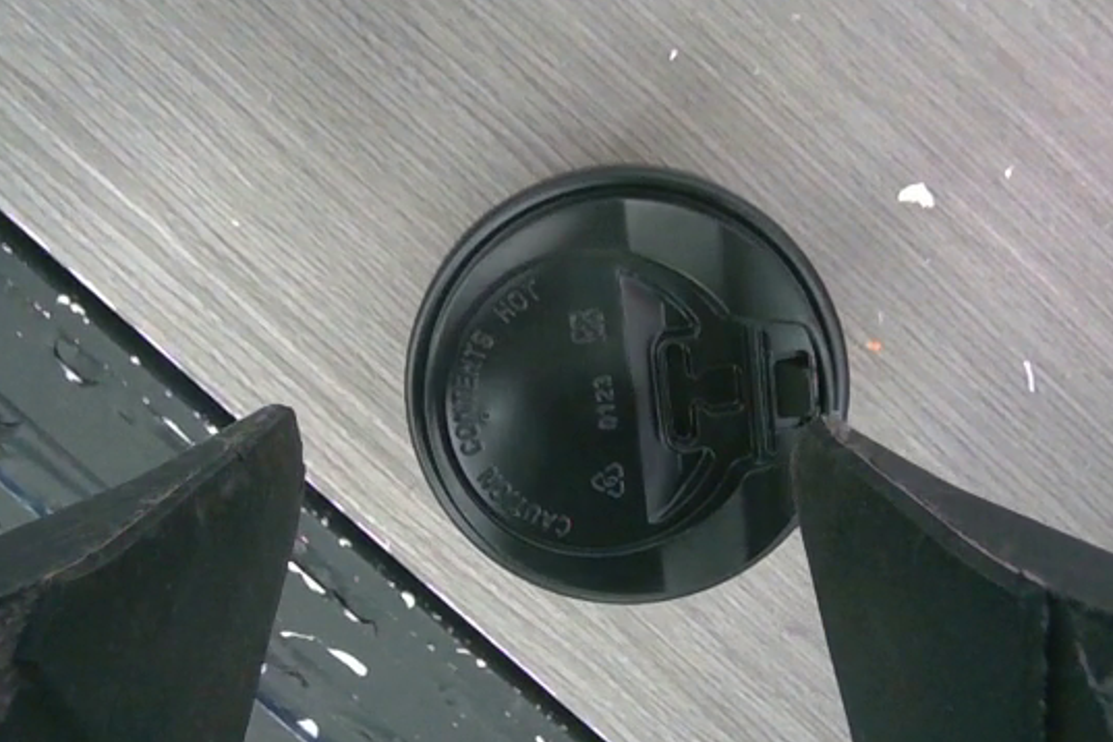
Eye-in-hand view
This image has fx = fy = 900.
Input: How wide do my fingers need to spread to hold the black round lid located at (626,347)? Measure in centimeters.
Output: 7.4
